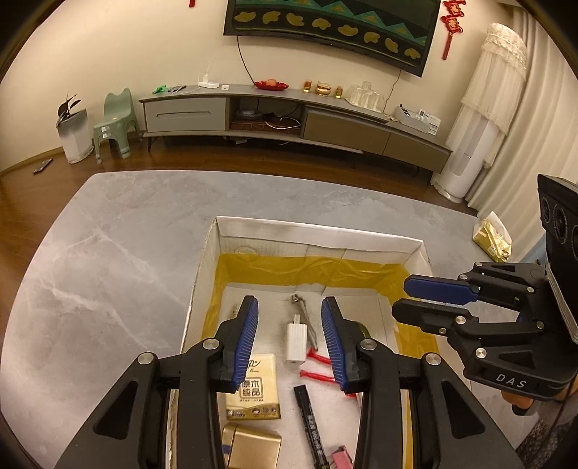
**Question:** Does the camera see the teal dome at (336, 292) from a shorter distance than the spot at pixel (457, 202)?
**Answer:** no teal dome in view

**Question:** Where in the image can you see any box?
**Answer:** (382, 245)

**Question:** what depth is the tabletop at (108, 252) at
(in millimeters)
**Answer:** 277 mm

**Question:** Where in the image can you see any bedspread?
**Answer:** bedspread not found

